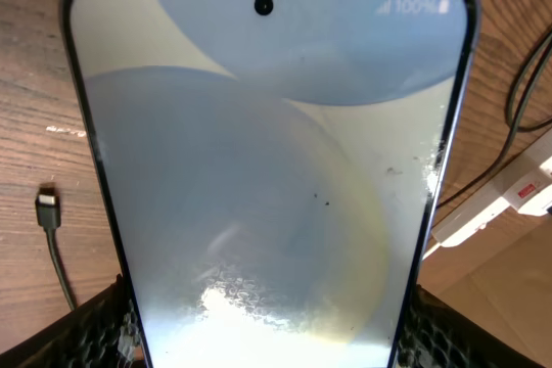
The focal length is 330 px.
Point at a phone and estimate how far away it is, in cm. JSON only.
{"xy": [269, 105], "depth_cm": 6.4}
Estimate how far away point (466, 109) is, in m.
0.28
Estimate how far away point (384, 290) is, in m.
0.08
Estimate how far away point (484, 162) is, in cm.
36.2
